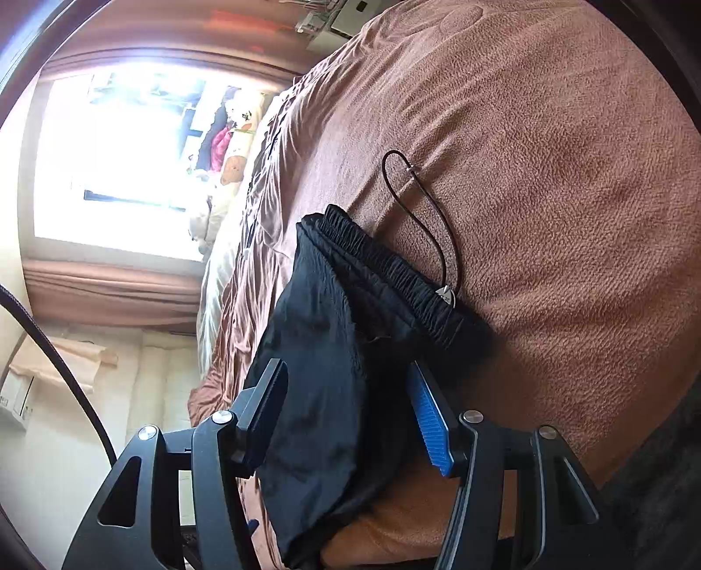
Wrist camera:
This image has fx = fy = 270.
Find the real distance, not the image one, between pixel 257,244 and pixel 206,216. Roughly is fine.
1.22 meters
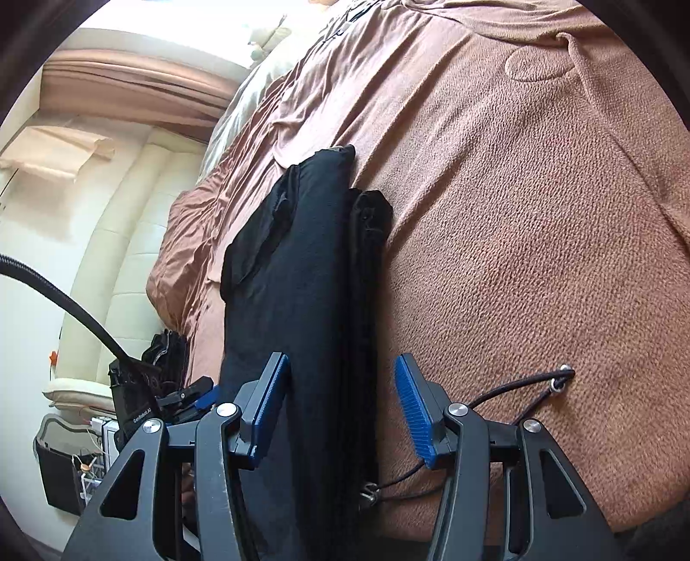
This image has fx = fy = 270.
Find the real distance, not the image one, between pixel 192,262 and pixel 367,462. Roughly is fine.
0.78 meters
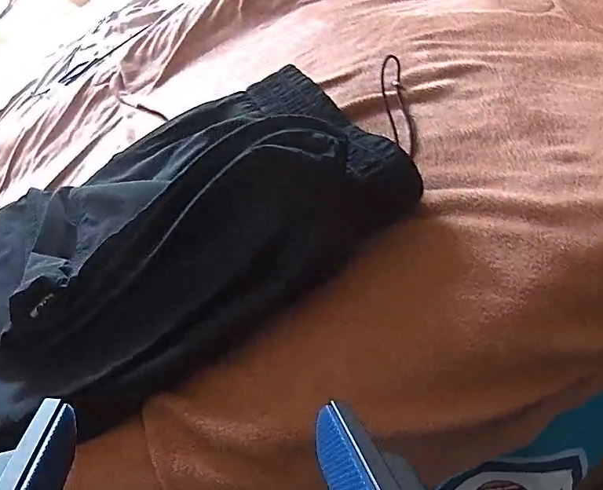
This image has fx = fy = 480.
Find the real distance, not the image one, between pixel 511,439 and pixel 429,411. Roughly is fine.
0.07 meters
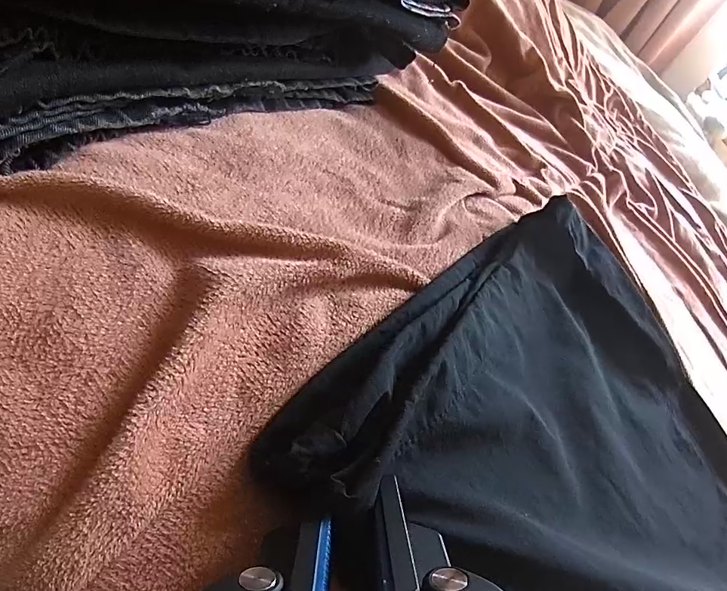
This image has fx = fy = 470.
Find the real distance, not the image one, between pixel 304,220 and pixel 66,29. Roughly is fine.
0.11 meters
